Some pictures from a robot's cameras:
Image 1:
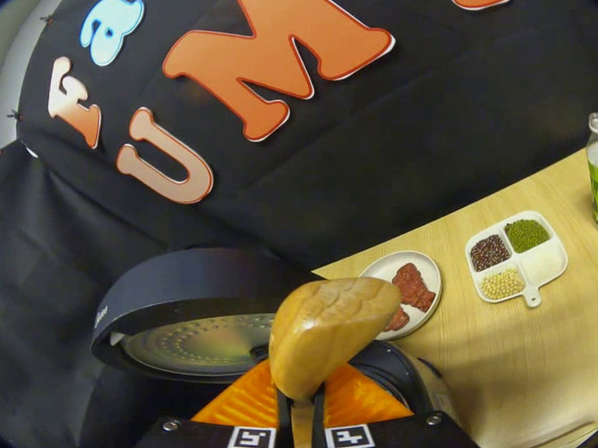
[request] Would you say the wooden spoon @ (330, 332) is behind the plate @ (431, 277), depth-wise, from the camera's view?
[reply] no
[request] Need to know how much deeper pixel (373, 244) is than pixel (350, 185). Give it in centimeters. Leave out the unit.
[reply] 11
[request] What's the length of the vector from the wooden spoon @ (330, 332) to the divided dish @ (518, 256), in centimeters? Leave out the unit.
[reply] 42
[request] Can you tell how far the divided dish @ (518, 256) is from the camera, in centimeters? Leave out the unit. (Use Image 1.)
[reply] 33
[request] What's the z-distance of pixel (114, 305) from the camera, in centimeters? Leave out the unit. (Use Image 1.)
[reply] 11
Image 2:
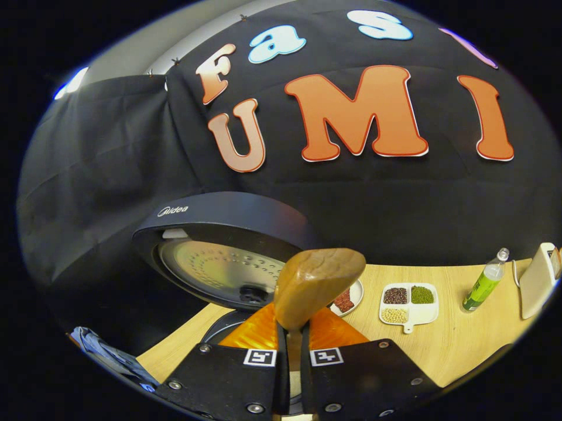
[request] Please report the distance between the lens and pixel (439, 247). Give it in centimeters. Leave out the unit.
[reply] 42
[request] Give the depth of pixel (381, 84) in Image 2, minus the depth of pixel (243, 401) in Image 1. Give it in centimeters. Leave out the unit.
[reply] 24
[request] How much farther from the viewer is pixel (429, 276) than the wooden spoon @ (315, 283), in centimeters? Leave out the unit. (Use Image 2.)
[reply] 32
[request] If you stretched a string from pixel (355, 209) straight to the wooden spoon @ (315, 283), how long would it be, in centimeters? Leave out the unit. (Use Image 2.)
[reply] 52
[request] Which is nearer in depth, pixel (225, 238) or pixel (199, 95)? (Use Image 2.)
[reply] pixel (225, 238)
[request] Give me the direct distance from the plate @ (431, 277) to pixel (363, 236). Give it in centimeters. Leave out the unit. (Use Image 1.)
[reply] 26
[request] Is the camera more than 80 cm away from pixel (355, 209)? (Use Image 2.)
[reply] no
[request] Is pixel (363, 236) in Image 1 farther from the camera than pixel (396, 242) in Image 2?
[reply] yes
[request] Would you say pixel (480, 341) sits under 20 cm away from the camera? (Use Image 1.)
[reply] no
